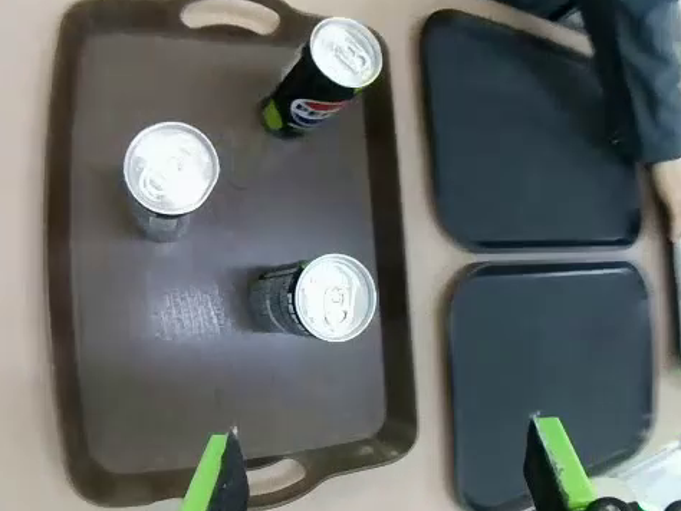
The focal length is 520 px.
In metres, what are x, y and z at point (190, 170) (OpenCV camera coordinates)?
(-0.083, -0.048, 0.279)

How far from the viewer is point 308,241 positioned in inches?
16.92

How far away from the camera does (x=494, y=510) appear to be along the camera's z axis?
484mm

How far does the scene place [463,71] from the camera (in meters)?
0.53

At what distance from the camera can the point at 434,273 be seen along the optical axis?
1.587 ft

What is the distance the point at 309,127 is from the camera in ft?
1.32

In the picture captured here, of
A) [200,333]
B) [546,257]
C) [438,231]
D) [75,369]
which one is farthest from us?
[546,257]

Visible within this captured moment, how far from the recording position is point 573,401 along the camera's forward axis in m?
0.55

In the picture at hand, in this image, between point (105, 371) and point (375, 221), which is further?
point (375, 221)

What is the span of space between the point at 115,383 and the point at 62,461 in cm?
7.6

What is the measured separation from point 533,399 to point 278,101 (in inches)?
15.64

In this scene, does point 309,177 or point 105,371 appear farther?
point 309,177

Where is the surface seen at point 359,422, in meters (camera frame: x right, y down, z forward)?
(0.016, 0.143, 0.430)

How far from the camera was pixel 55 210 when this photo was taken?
1.112 feet

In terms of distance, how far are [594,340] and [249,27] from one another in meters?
0.51

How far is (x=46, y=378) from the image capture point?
1.102ft

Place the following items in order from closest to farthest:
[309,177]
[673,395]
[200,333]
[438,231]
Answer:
[200,333] → [309,177] → [438,231] → [673,395]

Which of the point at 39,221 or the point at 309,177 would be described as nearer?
the point at 39,221

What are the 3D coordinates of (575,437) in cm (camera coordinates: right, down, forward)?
(27.5, 21.2, 54.4)

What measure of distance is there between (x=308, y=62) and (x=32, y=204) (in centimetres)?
22.6

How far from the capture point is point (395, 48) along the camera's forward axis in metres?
0.49

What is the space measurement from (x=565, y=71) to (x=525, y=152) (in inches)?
6.31

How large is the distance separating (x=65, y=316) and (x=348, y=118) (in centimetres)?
28.9
